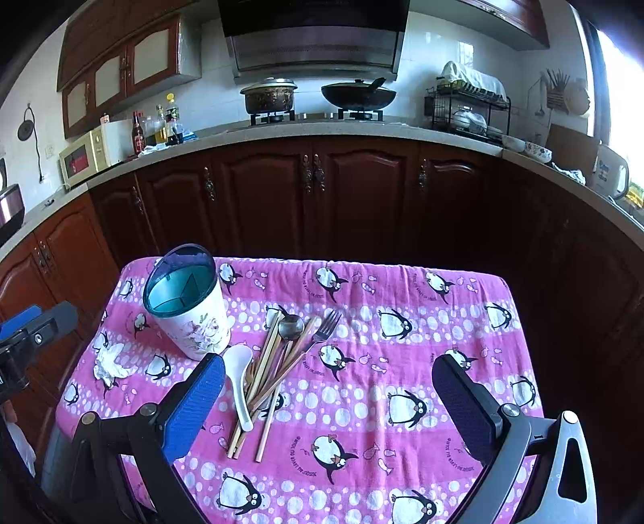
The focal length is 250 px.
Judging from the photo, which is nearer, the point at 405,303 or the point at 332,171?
the point at 405,303

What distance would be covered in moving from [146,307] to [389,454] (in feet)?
1.186

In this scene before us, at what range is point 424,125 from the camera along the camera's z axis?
114.9 centimetres

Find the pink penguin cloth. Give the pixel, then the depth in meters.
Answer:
(382, 362), 0.343 meters

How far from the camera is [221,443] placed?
24.4 centimetres

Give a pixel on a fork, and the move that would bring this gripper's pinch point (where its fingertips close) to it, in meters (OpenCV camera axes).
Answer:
[327,324], offset (0.003, 0.025, 0.270)

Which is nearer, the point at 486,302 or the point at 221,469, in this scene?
the point at 221,469

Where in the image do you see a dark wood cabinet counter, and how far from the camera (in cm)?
(322, 133), 75.2 cm

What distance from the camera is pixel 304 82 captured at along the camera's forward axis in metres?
1.021

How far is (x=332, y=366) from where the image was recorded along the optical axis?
341 mm

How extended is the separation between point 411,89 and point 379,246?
0.982 metres

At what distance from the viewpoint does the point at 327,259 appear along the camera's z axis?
111.2 centimetres

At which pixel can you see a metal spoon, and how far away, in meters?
(291,326), 0.372 meters

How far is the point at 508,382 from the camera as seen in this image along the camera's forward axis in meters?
0.273

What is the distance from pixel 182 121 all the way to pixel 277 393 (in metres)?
1.618

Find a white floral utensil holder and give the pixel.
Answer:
[186, 304]

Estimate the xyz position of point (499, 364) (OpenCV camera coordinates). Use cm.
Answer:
(26.9, 11.9, 29.8)

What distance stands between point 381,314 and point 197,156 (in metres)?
0.902

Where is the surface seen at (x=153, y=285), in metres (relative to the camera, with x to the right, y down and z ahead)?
(-0.259, -0.002, 0.313)

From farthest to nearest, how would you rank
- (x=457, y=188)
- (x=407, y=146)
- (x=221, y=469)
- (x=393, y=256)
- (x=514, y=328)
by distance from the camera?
(x=393, y=256), (x=457, y=188), (x=407, y=146), (x=514, y=328), (x=221, y=469)

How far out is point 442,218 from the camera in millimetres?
963

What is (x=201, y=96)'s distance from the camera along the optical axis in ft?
3.329

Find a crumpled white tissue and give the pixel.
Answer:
(108, 364)
